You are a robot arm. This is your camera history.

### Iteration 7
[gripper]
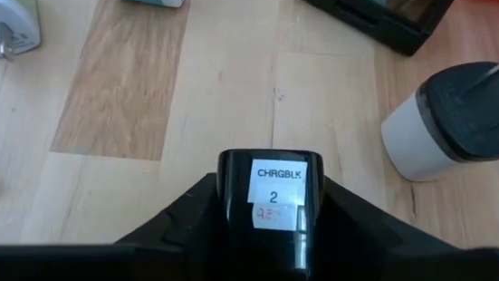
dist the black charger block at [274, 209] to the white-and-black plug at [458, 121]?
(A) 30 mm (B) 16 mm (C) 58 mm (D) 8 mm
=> (C) 58 mm
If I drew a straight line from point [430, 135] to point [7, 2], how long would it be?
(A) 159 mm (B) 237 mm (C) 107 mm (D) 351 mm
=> (A) 159 mm

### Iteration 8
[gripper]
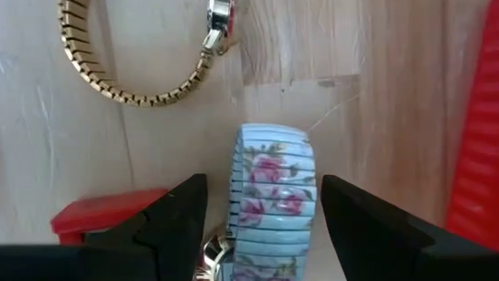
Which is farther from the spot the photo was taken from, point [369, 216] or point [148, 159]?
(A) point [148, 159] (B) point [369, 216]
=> (A) point [148, 159]
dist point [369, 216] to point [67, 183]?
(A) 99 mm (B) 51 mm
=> (A) 99 mm
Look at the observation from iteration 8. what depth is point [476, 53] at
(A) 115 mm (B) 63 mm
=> (A) 115 mm

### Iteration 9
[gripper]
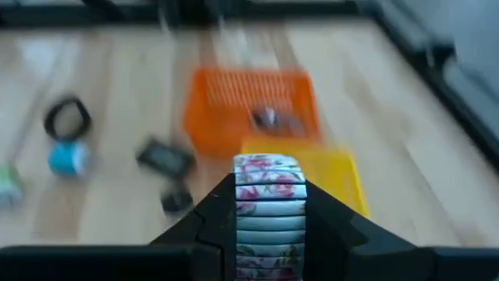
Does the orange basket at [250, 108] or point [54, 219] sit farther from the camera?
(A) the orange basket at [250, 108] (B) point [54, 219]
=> (A) the orange basket at [250, 108]
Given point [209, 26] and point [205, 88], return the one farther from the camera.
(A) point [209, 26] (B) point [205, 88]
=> (A) point [209, 26]
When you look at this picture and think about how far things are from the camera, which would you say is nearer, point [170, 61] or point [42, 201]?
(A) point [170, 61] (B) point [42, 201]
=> (B) point [42, 201]
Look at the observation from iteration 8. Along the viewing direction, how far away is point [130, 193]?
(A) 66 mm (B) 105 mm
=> (B) 105 mm

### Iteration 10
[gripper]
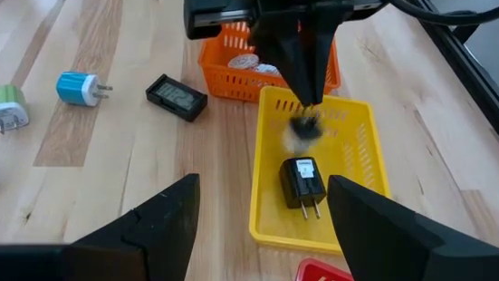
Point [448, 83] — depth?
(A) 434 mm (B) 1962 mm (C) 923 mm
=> (A) 434 mm
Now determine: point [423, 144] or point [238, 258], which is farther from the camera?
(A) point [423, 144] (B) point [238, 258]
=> (A) point [423, 144]
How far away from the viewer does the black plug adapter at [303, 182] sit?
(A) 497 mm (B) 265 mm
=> (B) 265 mm
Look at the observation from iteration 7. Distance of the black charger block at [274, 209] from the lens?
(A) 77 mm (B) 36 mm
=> (A) 77 mm
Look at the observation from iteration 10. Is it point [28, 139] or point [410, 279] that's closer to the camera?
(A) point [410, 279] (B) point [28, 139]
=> (A) point [410, 279]
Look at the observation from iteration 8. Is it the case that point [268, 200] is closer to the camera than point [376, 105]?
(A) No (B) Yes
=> (B) Yes
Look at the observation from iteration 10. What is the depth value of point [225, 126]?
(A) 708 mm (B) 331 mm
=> (B) 331 mm
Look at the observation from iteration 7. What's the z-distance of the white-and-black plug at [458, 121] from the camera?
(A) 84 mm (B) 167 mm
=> (A) 84 mm
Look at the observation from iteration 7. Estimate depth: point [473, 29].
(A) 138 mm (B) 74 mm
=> (A) 138 mm
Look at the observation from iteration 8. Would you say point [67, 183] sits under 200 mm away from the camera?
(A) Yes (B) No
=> (A) Yes
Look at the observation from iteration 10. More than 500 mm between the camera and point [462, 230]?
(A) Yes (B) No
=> (B) No
